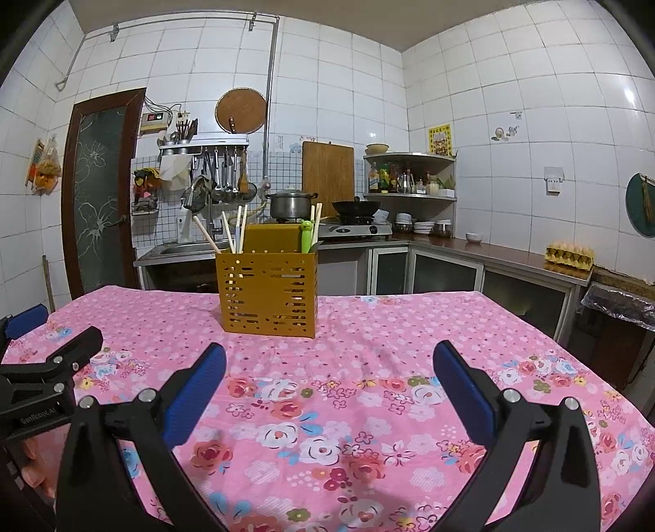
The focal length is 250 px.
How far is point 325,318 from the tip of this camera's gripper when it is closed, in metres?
0.313

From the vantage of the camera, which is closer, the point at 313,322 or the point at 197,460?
the point at 197,460

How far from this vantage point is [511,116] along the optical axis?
1143 mm

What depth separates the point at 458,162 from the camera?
5.420 ft

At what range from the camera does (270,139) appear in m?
1.553

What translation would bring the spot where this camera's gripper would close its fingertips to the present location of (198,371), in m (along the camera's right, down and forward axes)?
(-0.050, 0.002, -0.049)

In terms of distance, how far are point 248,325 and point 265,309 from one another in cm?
4.2

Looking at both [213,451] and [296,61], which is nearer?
[213,451]

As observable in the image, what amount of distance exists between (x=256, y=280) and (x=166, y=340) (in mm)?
180

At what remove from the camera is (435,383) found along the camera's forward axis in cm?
25.2

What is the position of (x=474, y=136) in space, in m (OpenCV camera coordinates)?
(1.095, -0.989, 1.466)

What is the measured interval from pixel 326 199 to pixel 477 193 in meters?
1.135

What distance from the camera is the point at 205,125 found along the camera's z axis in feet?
4.361

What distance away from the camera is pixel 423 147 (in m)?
1.948

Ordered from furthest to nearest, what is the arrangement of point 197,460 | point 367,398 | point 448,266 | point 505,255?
point 448,266 → point 505,255 → point 367,398 → point 197,460

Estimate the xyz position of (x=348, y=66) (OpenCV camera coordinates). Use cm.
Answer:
(17.9, -176.0, 166.1)

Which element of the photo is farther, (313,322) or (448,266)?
(448,266)

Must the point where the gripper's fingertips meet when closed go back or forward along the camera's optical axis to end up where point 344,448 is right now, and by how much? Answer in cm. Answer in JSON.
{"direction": "forward", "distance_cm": 4.4}

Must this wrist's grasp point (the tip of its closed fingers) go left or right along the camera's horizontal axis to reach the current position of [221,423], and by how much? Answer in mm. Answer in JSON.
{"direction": "left", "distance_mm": 103}

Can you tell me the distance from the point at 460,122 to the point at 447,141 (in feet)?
0.710

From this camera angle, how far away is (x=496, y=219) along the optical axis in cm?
145.1

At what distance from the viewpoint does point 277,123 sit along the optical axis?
1.546 m

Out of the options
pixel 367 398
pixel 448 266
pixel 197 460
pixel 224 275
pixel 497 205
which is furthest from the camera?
pixel 497 205

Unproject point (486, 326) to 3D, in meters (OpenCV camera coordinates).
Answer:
(0.283, 0.102, 0.378)

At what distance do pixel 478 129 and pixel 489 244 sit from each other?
86.5 cm

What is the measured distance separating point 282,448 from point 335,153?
1.903 meters

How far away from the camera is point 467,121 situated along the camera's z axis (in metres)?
1.485
